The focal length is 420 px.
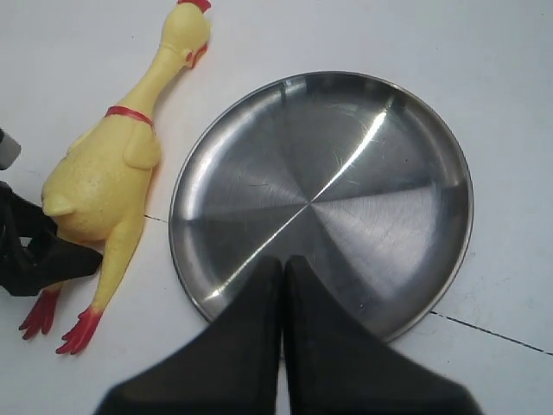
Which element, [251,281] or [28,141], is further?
[28,141]

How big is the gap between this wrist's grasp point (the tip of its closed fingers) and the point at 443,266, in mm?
246

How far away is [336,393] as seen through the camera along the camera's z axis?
0.175ft

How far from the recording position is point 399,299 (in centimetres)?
33.4

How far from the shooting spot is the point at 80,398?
1.236ft

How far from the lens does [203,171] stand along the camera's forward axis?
432 mm

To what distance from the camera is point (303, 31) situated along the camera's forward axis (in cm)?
47.8

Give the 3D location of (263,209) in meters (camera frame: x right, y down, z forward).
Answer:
(-0.011, 0.017, 0.399)

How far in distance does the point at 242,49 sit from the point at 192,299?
0.944ft

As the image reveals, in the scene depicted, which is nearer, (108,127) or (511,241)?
(511,241)

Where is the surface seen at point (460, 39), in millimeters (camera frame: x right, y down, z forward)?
(179, -148, 418)

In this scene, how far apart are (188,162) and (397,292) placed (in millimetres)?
236

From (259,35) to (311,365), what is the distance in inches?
18.88

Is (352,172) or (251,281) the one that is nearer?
(251,281)

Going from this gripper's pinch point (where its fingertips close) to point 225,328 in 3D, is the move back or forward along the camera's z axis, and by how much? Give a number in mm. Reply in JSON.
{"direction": "back", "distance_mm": 42}

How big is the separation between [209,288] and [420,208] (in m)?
0.195

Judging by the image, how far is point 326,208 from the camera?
384 millimetres

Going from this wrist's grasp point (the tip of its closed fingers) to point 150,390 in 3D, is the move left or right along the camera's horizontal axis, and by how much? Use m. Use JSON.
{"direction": "left", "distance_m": 0.017}

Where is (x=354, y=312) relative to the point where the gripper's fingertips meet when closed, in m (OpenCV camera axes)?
(0.061, 0.063, 0.221)

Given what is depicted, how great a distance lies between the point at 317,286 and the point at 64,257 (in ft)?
1.094

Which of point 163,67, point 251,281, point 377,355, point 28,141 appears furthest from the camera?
point 28,141

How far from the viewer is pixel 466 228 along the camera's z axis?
33.2 centimetres

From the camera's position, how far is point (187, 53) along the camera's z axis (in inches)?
18.53

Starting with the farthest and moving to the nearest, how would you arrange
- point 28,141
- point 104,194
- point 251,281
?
point 28,141
point 104,194
point 251,281

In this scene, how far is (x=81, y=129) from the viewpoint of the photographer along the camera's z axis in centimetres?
51.3

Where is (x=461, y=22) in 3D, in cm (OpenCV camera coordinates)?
(18.4, -16.7, 42.6)

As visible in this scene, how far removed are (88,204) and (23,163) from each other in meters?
0.202
